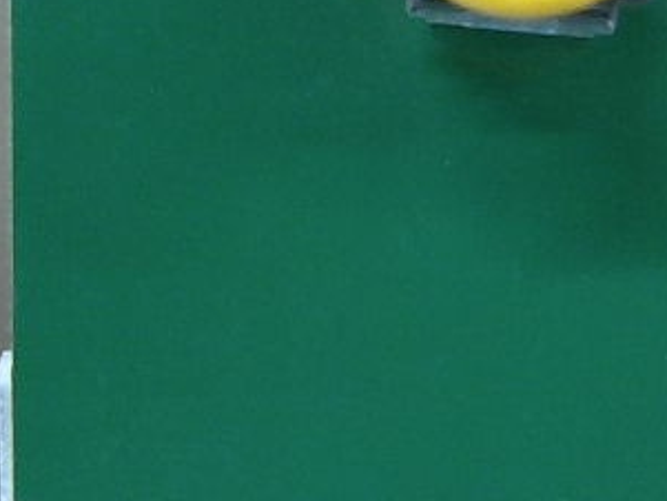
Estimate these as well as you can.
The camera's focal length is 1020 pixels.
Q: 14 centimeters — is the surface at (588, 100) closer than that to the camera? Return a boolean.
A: false
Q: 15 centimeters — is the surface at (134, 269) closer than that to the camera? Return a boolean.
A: false
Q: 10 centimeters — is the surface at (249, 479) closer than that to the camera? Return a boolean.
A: false
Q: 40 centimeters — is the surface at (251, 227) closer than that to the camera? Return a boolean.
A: true
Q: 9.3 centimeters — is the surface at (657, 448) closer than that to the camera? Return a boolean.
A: false
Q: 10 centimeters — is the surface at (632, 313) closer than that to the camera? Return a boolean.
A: false
